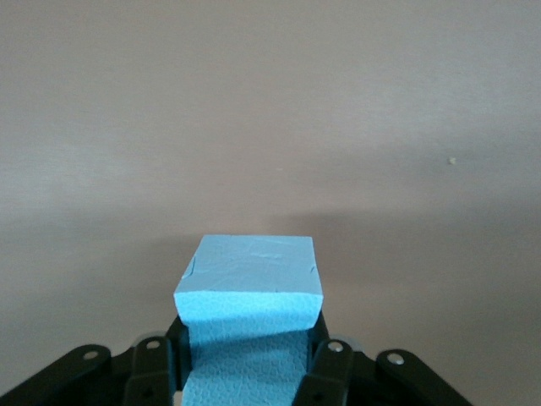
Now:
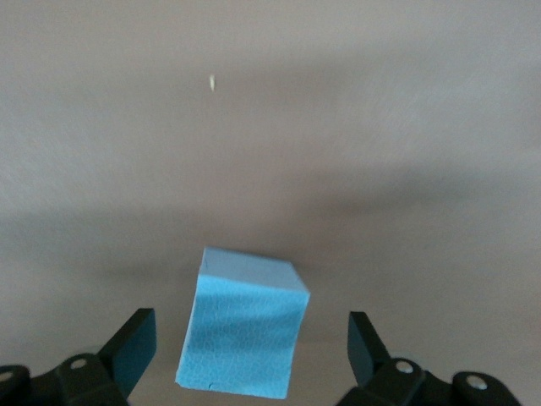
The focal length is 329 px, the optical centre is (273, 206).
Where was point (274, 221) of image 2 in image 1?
[498, 262]
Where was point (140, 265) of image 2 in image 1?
[406, 298]
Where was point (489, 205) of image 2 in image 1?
out of view
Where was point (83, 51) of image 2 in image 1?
[370, 151]
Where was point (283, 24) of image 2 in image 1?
[505, 118]
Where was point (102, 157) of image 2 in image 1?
[382, 224]
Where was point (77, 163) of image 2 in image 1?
[365, 229]
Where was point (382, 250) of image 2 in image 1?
out of view
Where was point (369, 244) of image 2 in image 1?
out of view
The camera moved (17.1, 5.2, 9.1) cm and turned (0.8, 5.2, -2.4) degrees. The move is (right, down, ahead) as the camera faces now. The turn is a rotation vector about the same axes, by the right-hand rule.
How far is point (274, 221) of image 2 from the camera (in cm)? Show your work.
Match in image 1: (498, 262)
Lens distortion: small
With the camera's turn undone = (498, 262) rotated by (-0.8, -5.2, 2.4) degrees = (455, 272)
Shift in x = 455 - 274 = 181 px
Pixels from centre = 455 - 273 = 182 px
Depth = (focal length * move right - pixels from centre * move ahead) / shift = (329 * 17.1 - 182 * 9.1) / 181 = (5625.9 - 1656.2) / 181 = 3969.7 / 181 = 21.9 cm
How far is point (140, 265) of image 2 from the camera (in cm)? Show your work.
Match in image 1: (406, 298)
Lens distortion: small
With the camera's turn undone = (406, 298) rotated by (-0.8, -5.2, 2.4) degrees = (369, 305)
Shift in x = 369 - 140 = 229 px
Pixels from centre = 369 - 273 = 96 px
Depth = (focal length * move right - pixels from centre * move ahead) / shift = (329 * 17.1 - 96 * 9.1) / 229 = (5625.9 - 873.6) / 229 = 4752.3 / 229 = 20.8 cm
